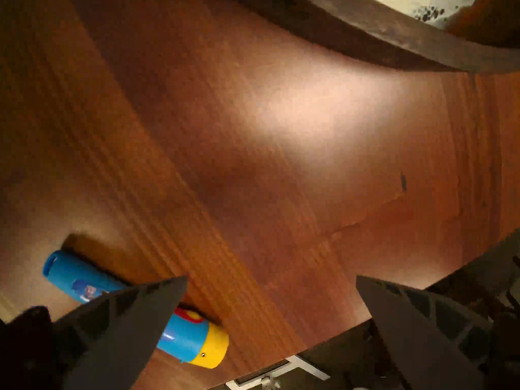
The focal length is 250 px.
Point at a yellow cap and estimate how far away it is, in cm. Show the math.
Pixel: (216, 343)
Opposite edges: (203, 367), (221, 328)
Size in pixels = sqrt((221 - 203)^2 + (367 - 328)^2) = 43 px
Actual size ≈ 3.3 cm
Depth = focal length * actual size / size in pixels = 250 * 3.3 / 43 = 19.2 cm
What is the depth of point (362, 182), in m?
0.18
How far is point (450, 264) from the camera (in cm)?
23.5
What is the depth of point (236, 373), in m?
0.26
